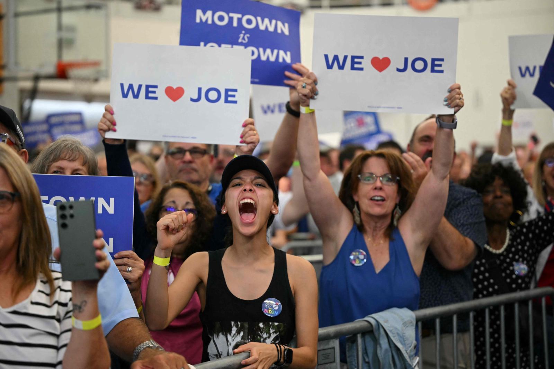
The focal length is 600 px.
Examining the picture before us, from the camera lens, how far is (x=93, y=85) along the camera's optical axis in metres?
18.2

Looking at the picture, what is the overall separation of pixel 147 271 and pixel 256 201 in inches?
31.6

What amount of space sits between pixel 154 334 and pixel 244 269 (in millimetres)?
666

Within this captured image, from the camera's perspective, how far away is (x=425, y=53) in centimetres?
354

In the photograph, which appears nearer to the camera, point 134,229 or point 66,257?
point 66,257

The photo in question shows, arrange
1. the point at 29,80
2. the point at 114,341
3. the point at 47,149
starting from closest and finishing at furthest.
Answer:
the point at 114,341 → the point at 47,149 → the point at 29,80

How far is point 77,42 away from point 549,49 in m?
13.0

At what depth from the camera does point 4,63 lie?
541 inches

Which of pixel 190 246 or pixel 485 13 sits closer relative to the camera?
pixel 190 246

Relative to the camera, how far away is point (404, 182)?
138 inches

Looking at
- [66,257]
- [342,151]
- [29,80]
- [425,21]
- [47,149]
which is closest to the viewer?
[66,257]

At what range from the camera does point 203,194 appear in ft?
11.5

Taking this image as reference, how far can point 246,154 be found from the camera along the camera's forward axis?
294cm

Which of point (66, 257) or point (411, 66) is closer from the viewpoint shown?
point (66, 257)

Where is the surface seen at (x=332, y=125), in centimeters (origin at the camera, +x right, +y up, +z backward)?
(48, 51, -524)

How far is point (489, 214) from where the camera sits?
13.7 feet

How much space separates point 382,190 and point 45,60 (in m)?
13.0

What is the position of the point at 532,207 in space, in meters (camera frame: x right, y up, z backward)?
(2.14, -0.20, -5.04)

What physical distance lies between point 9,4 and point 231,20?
37.6ft

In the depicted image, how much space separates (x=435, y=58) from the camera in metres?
3.54

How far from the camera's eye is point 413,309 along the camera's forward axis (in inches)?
131

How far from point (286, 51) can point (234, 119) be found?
0.87m

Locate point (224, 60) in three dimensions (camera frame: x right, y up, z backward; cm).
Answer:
(-30, 72, -350)
